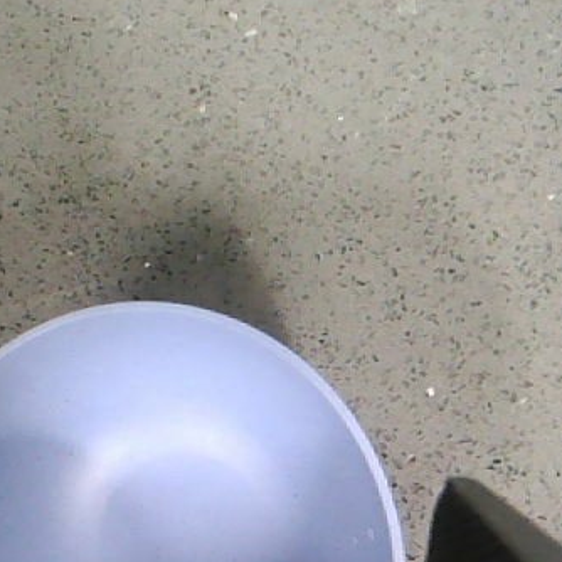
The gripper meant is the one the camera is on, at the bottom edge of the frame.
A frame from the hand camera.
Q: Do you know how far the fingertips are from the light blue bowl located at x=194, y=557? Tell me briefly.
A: Close to 182 mm.
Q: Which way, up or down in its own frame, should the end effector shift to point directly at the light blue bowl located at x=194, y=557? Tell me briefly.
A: It's down in the gripper's frame.
